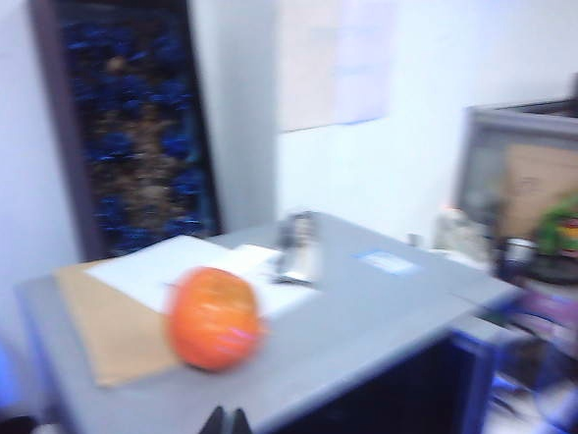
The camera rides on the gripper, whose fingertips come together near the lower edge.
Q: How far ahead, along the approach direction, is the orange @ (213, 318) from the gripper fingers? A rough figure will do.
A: 7 inches
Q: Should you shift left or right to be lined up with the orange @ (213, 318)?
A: left
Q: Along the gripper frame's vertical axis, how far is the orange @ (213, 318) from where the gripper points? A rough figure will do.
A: down: 5 inches
